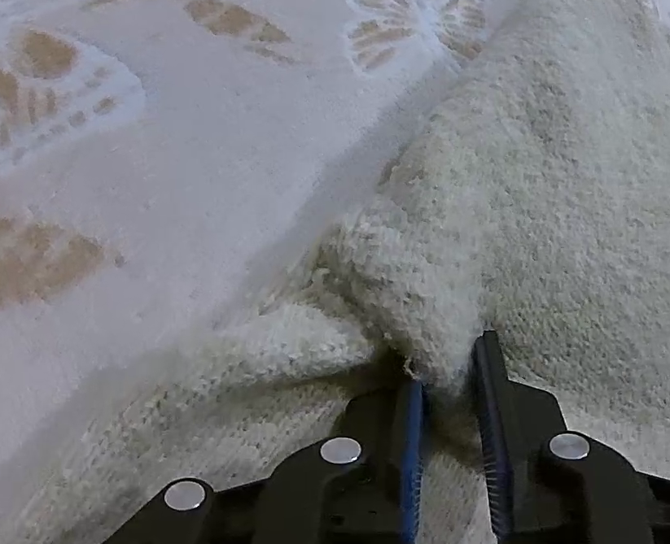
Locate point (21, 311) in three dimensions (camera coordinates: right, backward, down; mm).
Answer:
(-82, -112, 11)

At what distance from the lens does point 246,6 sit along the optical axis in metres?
0.152

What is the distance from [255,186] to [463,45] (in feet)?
0.328

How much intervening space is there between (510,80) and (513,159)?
25 mm

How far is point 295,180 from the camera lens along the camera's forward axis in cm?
14.1

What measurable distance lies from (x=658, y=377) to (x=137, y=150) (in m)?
0.159

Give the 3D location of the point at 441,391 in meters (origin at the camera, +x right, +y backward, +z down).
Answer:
(0.022, -0.103, 0.025)

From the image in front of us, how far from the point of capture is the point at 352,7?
0.164m

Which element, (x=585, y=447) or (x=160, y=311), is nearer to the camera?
(x=585, y=447)

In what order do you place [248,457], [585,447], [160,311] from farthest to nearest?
[160,311]
[248,457]
[585,447]

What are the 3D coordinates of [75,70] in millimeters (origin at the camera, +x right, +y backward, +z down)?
(-82, -130, -57)

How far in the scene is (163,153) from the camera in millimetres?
133

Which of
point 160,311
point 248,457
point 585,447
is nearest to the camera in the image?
point 585,447

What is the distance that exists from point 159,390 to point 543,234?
3.98 inches

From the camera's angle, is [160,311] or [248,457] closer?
[248,457]

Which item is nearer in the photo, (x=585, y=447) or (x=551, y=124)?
(x=585, y=447)

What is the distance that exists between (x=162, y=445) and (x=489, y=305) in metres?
0.081

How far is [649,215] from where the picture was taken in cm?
13.4

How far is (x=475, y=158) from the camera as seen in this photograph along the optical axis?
0.408 feet

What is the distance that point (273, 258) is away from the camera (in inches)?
5.26

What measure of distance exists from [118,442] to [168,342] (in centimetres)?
3.1

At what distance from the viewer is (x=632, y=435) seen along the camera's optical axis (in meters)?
0.116

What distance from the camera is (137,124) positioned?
0.132 meters
